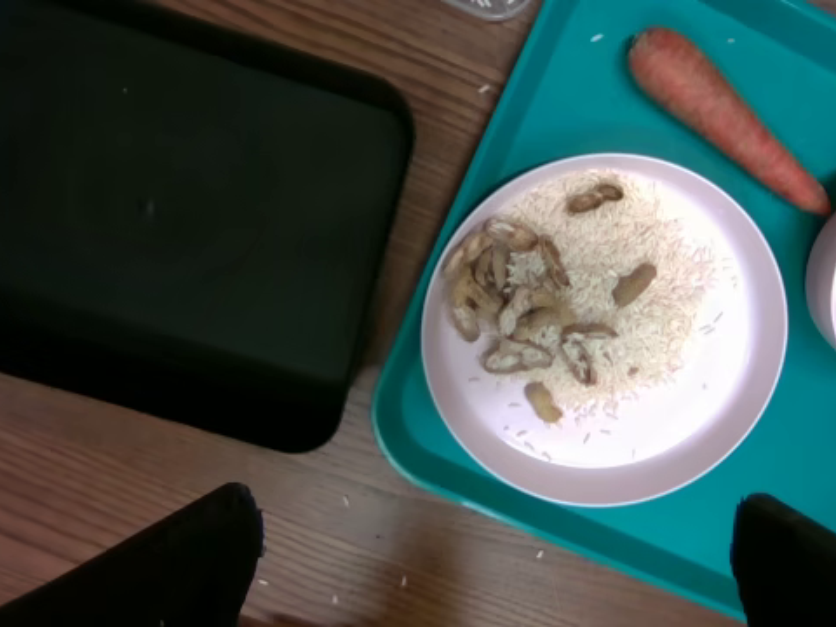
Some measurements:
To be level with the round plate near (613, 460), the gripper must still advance 0.181 m.
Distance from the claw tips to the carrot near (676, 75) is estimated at 0.229 m.
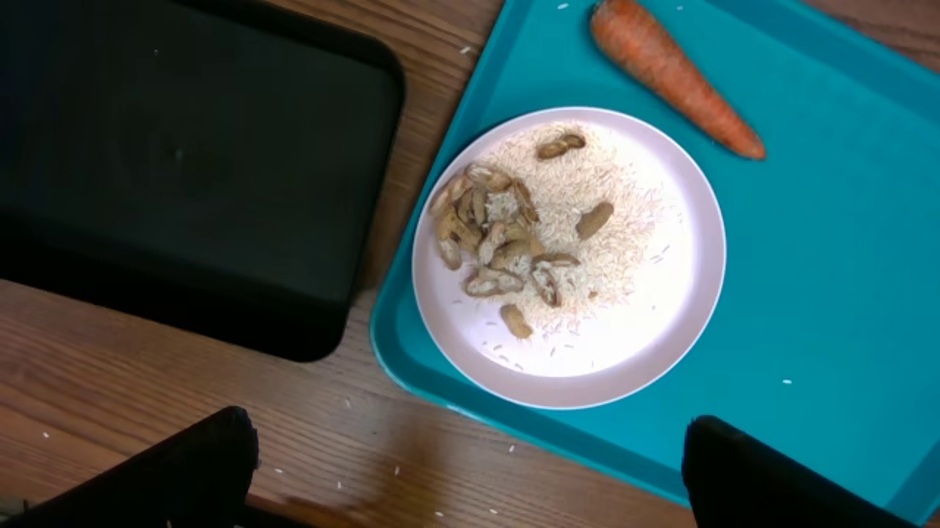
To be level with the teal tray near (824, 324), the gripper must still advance 0.192 m.
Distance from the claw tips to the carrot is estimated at 0.230 m.
